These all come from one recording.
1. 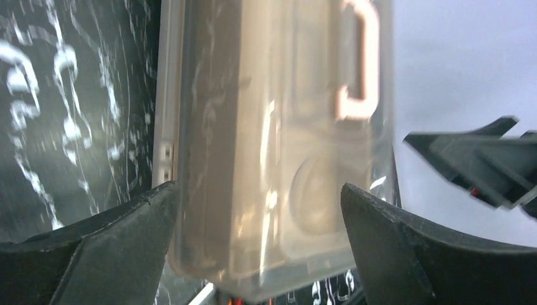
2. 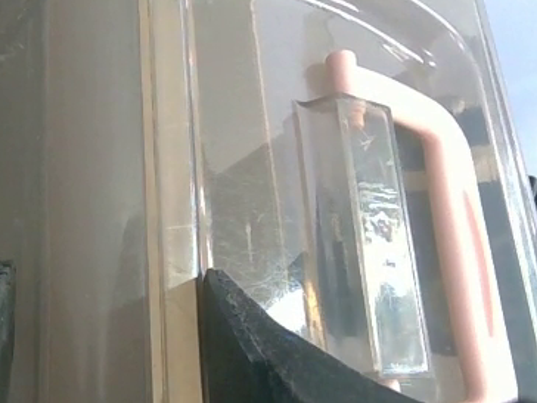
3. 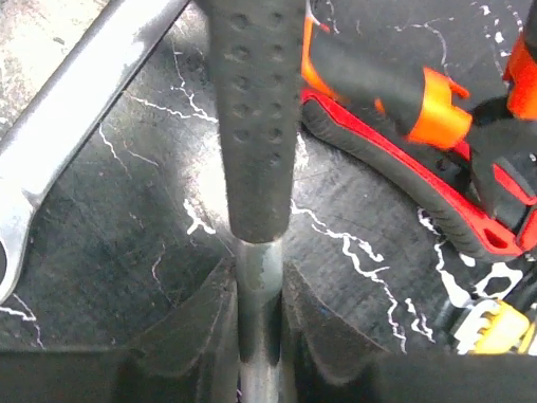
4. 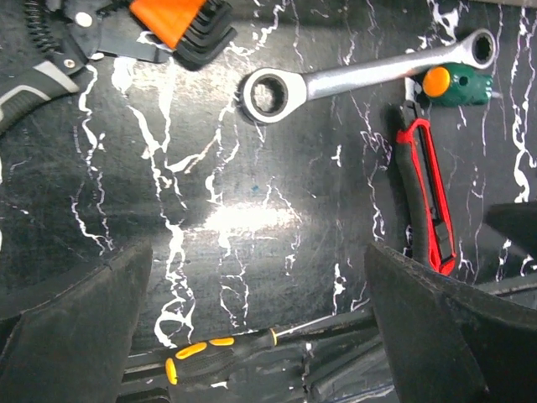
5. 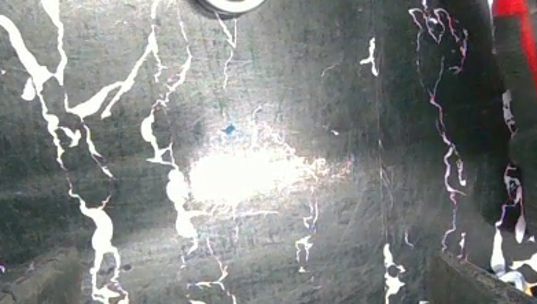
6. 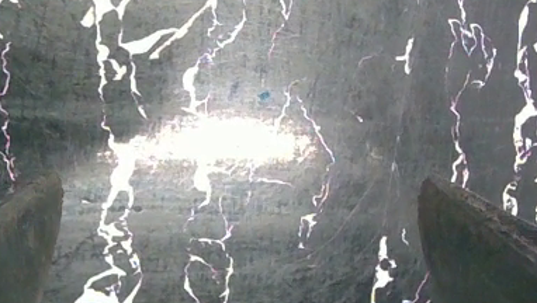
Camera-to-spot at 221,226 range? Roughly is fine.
10 inches
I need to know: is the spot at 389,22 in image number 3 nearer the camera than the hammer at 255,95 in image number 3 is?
no
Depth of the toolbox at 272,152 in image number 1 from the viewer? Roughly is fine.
8 inches
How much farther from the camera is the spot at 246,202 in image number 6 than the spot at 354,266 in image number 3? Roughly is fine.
3 inches
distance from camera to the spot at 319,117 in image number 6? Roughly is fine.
10 inches
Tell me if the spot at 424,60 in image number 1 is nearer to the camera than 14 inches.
no
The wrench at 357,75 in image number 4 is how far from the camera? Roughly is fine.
11 inches
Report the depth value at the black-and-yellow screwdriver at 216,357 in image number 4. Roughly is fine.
10 inches
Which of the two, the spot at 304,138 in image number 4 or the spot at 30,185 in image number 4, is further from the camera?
the spot at 304,138 in image number 4
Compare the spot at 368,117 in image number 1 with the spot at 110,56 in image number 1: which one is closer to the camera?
the spot at 368,117 in image number 1
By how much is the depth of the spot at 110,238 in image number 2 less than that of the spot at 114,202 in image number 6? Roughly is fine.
4 inches
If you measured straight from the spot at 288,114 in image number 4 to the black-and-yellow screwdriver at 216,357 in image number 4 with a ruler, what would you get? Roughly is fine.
7 inches
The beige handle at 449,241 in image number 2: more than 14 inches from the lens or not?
no
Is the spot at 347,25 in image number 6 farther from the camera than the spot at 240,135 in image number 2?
yes
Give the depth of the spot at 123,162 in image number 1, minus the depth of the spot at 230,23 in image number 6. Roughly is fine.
3 inches
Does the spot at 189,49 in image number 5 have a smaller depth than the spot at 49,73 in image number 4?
no
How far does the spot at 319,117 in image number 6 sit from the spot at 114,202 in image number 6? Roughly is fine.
4 inches
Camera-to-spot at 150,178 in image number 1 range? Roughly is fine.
13 inches
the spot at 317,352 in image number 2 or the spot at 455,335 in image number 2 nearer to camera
the spot at 317,352 in image number 2
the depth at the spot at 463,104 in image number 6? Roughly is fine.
12 inches
